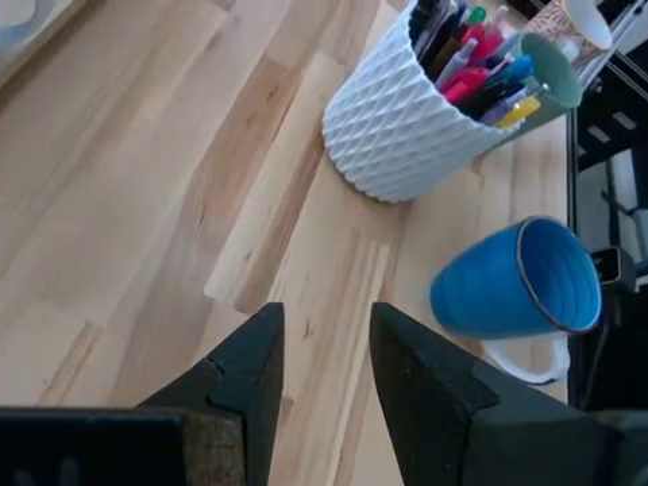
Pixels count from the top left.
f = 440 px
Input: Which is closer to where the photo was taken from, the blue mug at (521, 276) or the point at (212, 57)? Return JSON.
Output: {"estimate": "blue mug at (521, 276)"}
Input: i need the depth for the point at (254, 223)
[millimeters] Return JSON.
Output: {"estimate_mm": 331}
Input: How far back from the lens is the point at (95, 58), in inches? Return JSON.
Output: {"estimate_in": 12.2}
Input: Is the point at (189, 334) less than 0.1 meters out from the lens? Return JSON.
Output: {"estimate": false}
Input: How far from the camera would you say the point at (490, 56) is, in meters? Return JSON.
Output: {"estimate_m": 0.305}
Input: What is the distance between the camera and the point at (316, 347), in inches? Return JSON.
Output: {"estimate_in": 12.6}
